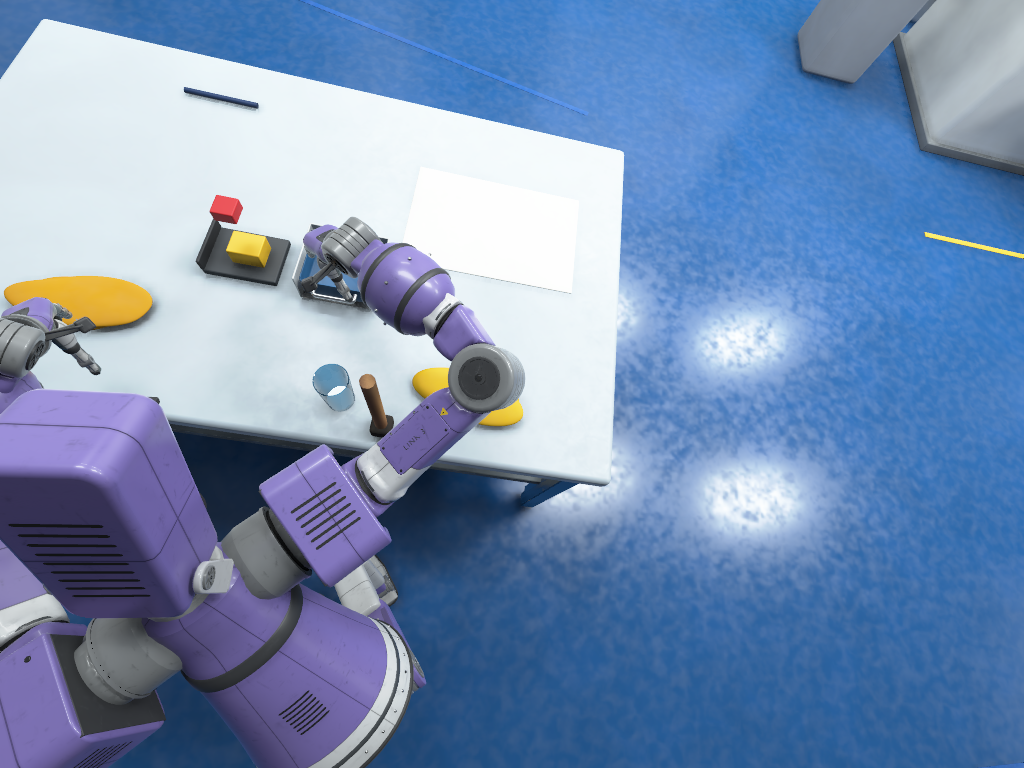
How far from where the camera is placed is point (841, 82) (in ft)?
9.852

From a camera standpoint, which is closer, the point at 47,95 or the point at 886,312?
the point at 47,95

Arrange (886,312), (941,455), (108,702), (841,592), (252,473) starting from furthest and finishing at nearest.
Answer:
(886,312) > (941,455) > (841,592) > (252,473) > (108,702)

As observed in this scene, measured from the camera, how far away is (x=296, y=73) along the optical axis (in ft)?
7.615

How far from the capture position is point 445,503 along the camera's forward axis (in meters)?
1.758

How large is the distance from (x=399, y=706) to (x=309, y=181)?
3.862ft

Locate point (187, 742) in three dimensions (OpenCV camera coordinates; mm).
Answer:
(-945, 1044, 1411)

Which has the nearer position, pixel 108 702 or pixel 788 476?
pixel 108 702

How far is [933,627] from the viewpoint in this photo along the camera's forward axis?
1.902 meters

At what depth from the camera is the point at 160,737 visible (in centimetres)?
140.5

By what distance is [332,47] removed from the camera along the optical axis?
2.415 m

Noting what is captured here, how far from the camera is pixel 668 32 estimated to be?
113.82 inches

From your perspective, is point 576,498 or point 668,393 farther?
point 668,393

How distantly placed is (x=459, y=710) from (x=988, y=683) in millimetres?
2025

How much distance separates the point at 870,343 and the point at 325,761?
2682mm

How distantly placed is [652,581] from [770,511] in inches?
23.31

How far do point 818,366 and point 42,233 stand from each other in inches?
107.36

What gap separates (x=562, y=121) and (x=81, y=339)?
7.453 feet

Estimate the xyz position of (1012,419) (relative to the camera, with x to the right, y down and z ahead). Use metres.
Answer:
(2.396, 0.170, 2.320)

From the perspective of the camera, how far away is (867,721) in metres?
1.741

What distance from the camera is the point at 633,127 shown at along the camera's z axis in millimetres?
2571

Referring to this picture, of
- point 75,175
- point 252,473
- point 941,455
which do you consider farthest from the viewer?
point 941,455

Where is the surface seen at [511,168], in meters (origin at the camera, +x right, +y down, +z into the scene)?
(-0.001, -0.599, 1.347)
